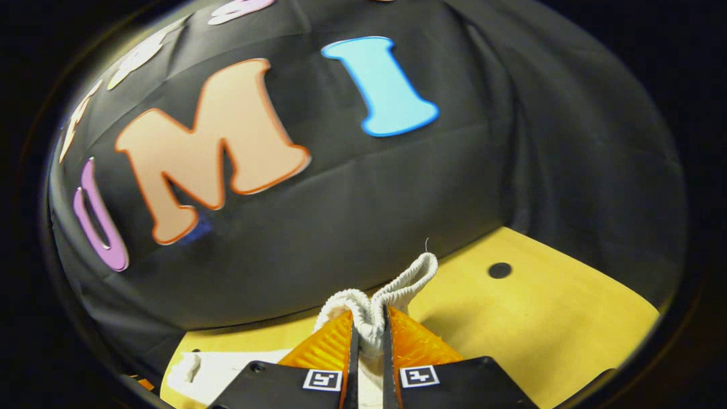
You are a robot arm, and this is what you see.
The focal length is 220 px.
[request] Please give distance of point <252, 176> from point <367, 118>.
[1] 143 millimetres
[2] 303 millimetres
[3] 209 millimetres
[reply] 3
[request] Depth order question: does point <396, 193> come after point <252, 176> going away from the camera?
[1] No
[2] Yes
[reply] 2
[request] Find the distance between point <298, 208> and the camera.
[1] 636 millimetres
[2] 327 millimetres
[reply] 2
[request] Looking at this photo, what's the depth of point <304, 253>?
[1] 156 millimetres
[2] 1587 millimetres
[3] 733 millimetres
[4] 338 millimetres
[reply] 4
[request] If I'm looking through this camera, how far away is point <367, 118>?
[1] 1034 millimetres
[2] 325 millimetres
[3] 580 millimetres
[4] 182 millimetres
[reply] 2
[request] Compute the depth of point <257, 96> in camera coordinates.
[1] 1094 millimetres
[2] 267 millimetres
[3] 540 millimetres
[reply] 2
[request] Is the camera more than 700 millimetres away from point <288, 77>?
[1] No
[2] Yes
[reply] 1
